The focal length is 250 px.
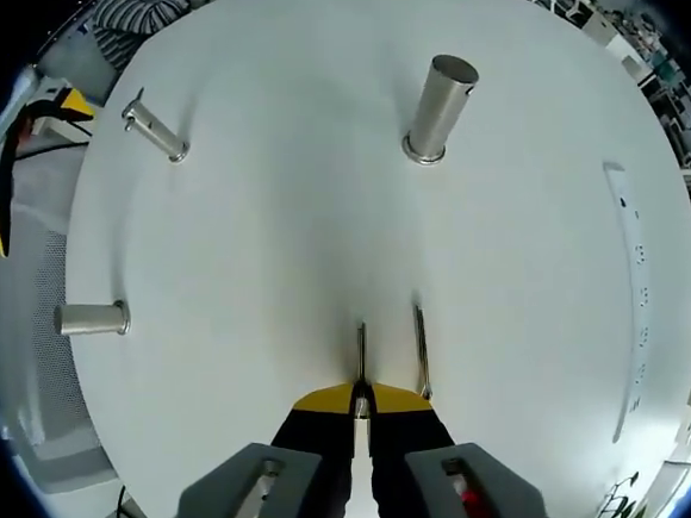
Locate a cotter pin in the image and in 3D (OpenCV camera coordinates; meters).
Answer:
[360, 357], at (0.007, 0.049, 0.119)

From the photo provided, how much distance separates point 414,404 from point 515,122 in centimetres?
19.5

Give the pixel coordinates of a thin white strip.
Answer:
(640,293)

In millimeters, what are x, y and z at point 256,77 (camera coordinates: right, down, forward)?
(-70, -144, 152)

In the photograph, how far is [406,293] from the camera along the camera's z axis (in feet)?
0.404

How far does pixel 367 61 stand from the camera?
0.487ft

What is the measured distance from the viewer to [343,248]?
12.8 cm

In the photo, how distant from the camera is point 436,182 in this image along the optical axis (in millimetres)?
131

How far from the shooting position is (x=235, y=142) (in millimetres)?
143

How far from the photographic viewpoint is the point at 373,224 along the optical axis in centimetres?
12.9

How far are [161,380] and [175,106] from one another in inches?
8.75

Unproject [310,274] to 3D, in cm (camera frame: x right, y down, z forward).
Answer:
(-1.8, 0.8, 12.7)

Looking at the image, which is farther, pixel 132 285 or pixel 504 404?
pixel 132 285

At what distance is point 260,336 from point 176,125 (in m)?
0.180

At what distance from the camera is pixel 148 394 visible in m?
0.121

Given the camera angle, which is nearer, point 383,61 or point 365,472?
point 365,472

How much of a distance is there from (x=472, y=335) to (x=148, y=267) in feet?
0.676

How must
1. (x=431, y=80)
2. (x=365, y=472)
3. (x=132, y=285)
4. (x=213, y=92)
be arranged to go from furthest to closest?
(x=213, y=92) → (x=132, y=285) → (x=365, y=472) → (x=431, y=80)

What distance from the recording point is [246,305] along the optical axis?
12.7 cm
